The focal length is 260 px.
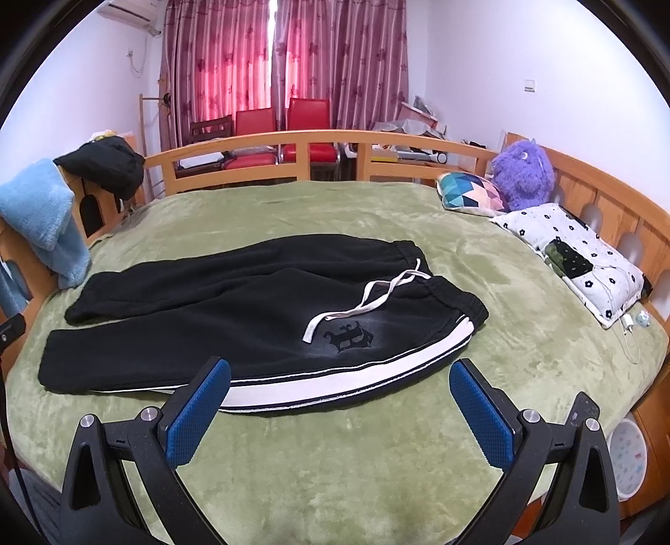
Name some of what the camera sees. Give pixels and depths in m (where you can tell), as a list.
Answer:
- flowered pillow (574, 252)
- patterned cushion (471, 193): 0.954 m
- purple plush toy (524, 176): 0.892 m
- dark emblem (350, 336): 0.422 m
- white drawstring (369, 300): 0.477 m

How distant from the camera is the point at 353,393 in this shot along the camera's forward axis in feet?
1.116

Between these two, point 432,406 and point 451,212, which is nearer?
point 432,406

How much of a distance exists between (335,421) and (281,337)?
6.80 inches

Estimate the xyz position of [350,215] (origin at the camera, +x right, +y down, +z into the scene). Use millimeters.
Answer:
(41, -238, 851)

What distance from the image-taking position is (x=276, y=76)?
1.688 m

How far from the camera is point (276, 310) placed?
44.1cm

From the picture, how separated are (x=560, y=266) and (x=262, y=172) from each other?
1236 millimetres

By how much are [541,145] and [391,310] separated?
1.284 metres

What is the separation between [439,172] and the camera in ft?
3.821

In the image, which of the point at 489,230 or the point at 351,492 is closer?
the point at 351,492

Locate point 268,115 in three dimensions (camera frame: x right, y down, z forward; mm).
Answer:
(-611, -1477, 1847)

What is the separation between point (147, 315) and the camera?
429 millimetres

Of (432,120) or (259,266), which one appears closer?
(259,266)

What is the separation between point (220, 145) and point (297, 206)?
0.506 m

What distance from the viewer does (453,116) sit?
5.369 ft

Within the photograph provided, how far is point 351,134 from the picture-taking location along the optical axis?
1.002 meters

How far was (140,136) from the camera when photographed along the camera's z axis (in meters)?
1.445
